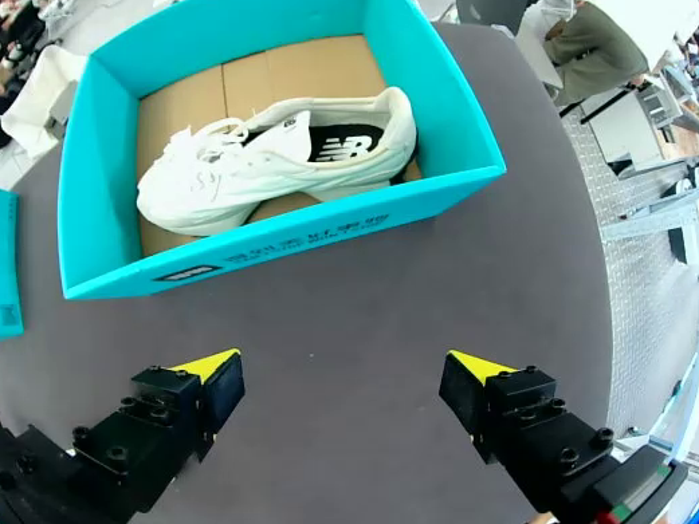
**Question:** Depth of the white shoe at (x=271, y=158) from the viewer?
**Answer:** Approx. 7.4 in.

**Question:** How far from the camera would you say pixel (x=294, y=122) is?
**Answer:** Approx. 8.0 in.

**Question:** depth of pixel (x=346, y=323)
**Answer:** Approx. 11.9 in.

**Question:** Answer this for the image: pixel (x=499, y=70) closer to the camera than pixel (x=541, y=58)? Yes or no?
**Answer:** Yes.

